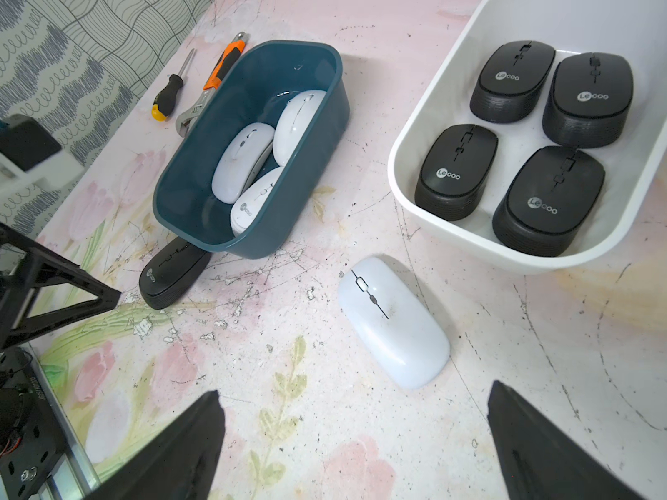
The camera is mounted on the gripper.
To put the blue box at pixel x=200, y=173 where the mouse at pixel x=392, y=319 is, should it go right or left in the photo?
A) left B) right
B)

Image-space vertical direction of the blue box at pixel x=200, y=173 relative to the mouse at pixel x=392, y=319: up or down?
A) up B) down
A)

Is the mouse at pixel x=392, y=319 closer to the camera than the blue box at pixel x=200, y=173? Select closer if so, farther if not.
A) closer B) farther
A)

